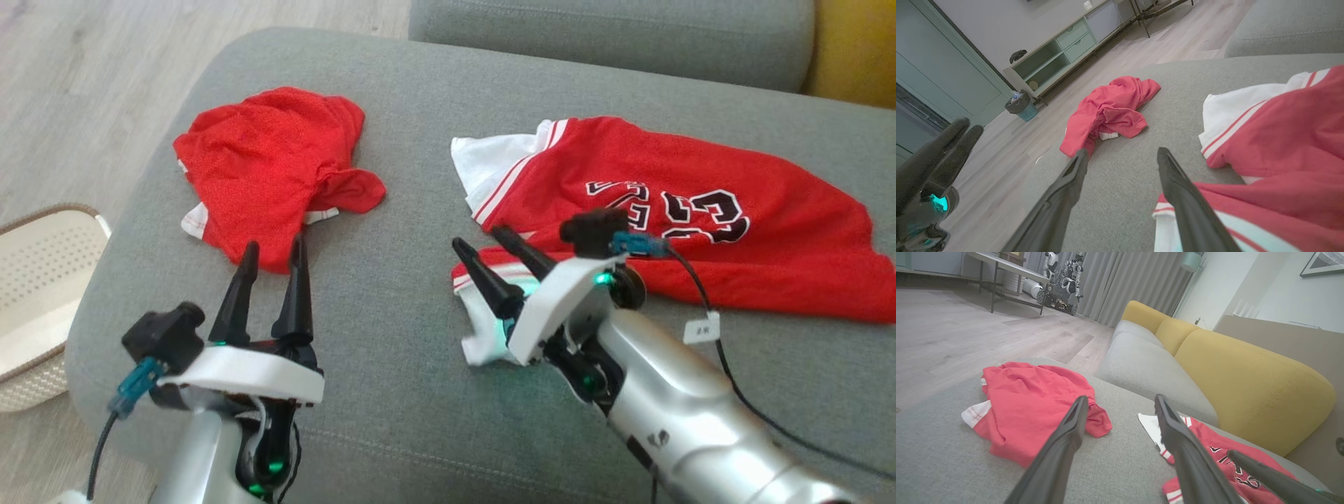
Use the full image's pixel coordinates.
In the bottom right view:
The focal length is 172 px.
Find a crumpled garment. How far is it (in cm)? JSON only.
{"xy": [1032, 409], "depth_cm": 23.2}
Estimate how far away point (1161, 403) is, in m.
0.095
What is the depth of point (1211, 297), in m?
2.111
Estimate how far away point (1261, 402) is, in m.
0.653
